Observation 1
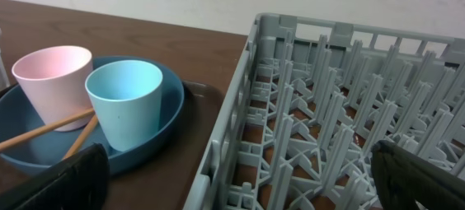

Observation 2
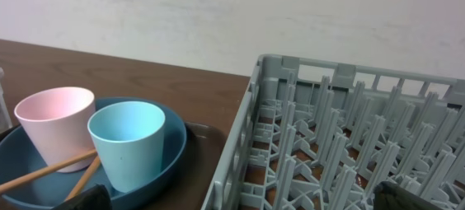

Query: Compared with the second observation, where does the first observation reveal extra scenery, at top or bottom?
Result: Bottom.
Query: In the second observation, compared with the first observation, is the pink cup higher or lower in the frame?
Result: Lower.
